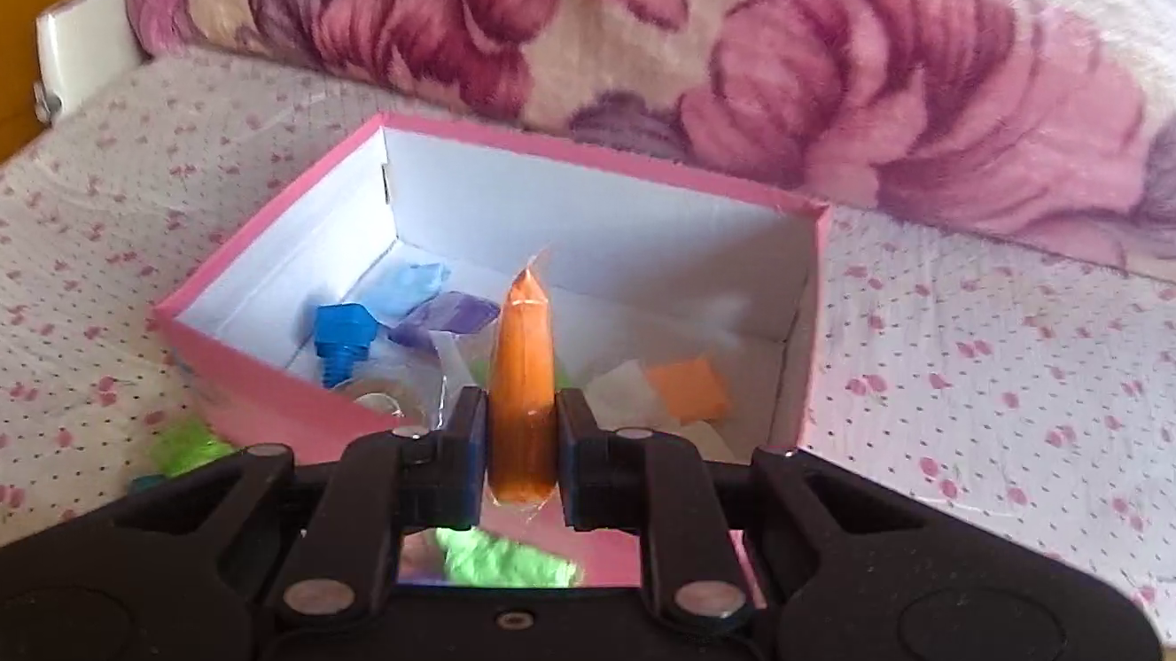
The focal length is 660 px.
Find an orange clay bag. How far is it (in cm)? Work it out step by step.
Pixel: (524, 377)
Endpoints: (489, 385), (554, 385)
Size in the image = 554 - 489 = 65 px
Physical size ≈ 1.3 cm
Depth = focal length × physical size / size in the image = 660 × 1.3 / 65 = 13.2 cm
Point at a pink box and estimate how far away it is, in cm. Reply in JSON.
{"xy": [667, 261], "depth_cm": 38.5}
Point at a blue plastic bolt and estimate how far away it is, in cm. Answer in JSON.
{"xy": [346, 330], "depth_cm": 35.9}
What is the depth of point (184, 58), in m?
0.782
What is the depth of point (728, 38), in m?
0.452
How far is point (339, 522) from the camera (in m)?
0.070
